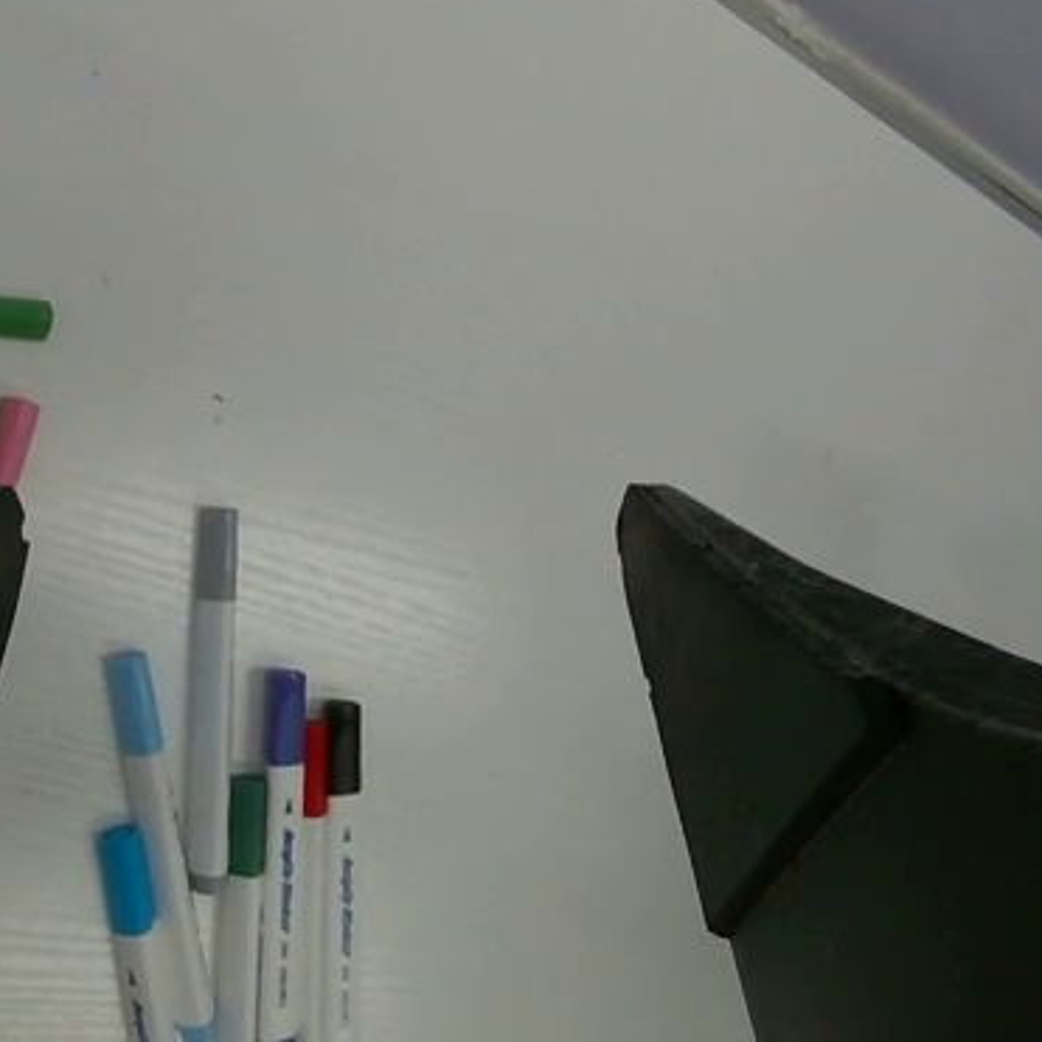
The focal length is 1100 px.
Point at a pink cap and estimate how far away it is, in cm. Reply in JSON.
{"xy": [12, 422], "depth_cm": 32.8}
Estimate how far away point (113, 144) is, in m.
0.359
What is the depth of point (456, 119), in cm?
43.3
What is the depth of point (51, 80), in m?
0.350
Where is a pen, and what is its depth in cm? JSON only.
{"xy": [124, 669], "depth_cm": 33.8}
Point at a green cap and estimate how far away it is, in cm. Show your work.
Position in the image: (251, 787)
Edges: (246, 877), (249, 776)
Apparent span = √((249 − 246)² + (877 − 776)²) = 101 px
Actual span ≈ 3.1 cm
Depth = focal length × actual span / apparent span = 1100 × 3.1 / 101 = 33.8 cm
